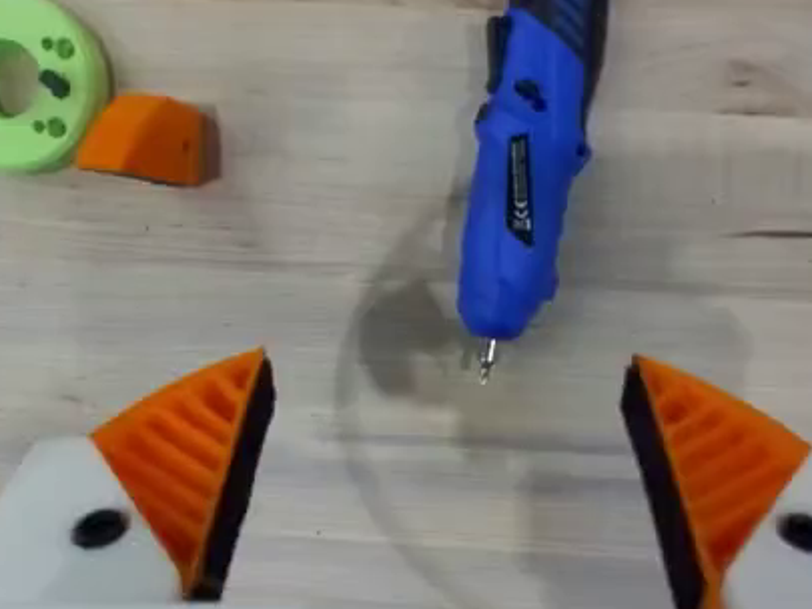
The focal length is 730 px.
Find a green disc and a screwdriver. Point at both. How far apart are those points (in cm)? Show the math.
Green disc: pixel (3, 23), depth ≈ 35.7 cm
Screwdriver: pixel (546, 37), depth ≈ 33.1 cm
Difference across the image ≈ 26.1 cm
Depth difference = 35.7 − 33.1 = 2.6 cm
Total distance = √(difference across the image² + depth difference²) = √(26.1² + 2.6²) = 26.2 cm
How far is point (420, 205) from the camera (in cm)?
38.0
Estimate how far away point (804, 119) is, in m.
0.367
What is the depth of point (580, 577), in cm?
40.1
